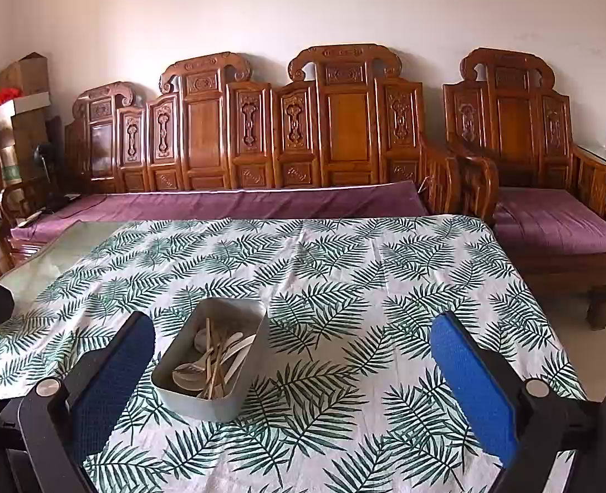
the utensils at column 214, row 360 / the carved wooden sofa at column 273, row 135 distance (m): 1.248
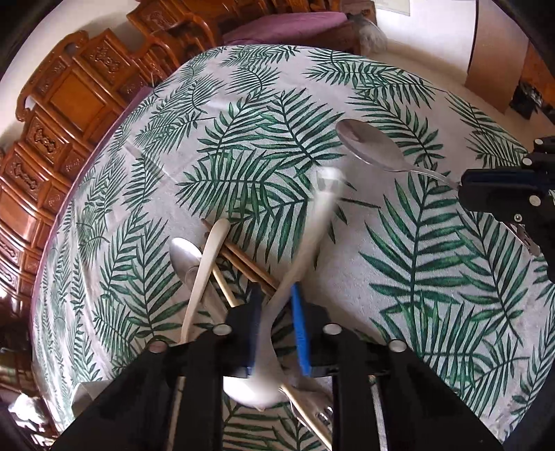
the spot at column 437, row 358 / the pale-handled utensil at column 208, row 257 distance (m): 0.177
